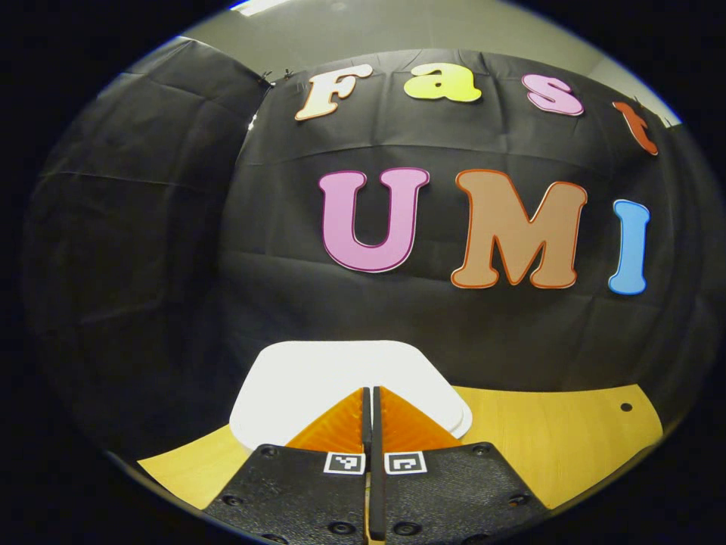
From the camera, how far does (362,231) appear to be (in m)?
0.594

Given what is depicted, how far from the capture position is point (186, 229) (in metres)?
0.614

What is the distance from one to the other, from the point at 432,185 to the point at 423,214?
84 millimetres

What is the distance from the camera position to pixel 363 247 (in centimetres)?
59.6

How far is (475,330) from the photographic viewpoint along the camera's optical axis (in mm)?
516

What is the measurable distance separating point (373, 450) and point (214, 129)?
0.995 m

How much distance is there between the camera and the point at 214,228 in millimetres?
734

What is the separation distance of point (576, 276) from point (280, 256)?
81.2 centimetres

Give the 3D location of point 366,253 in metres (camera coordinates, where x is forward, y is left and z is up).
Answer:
(0.594, -0.008, 0.055)

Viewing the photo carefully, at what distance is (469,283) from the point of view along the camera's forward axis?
0.503 m

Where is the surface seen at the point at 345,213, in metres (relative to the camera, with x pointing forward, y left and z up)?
(0.603, 0.045, 0.173)

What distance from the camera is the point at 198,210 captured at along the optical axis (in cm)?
64.5

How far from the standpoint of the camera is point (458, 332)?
533mm

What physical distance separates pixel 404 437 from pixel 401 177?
22.44 inches

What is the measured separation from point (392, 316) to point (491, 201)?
39.0 cm

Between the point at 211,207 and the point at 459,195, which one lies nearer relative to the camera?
the point at 459,195

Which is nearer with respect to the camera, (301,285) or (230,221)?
(301,285)

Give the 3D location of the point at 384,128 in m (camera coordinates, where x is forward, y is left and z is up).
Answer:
(0.536, -0.053, 0.443)

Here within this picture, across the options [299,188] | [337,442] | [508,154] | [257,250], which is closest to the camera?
[337,442]

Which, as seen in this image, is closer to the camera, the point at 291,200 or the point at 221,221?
the point at 291,200

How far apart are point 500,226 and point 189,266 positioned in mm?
909

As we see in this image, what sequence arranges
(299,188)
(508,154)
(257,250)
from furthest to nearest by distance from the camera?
(257,250), (299,188), (508,154)

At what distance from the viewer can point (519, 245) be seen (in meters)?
0.441
